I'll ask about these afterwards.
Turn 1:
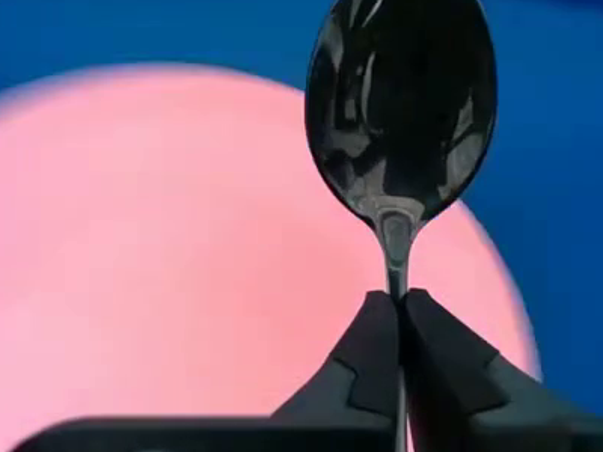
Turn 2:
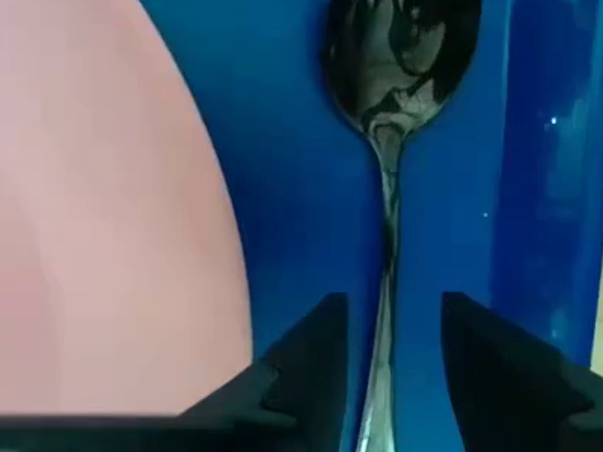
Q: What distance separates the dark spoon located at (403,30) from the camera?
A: Maybe 4.1 inches.
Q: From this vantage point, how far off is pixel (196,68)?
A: Maybe 4.4 inches.
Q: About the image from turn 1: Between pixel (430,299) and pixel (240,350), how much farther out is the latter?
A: Pixel (240,350) is farther by 3.5 inches.
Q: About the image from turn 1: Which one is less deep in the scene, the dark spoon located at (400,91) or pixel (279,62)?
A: The dark spoon located at (400,91) is closest.
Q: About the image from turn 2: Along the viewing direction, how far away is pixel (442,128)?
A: Roughly 4.7 inches from the viewpoint.
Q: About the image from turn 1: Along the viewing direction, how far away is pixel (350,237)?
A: Somewhere near 7.0 inches.
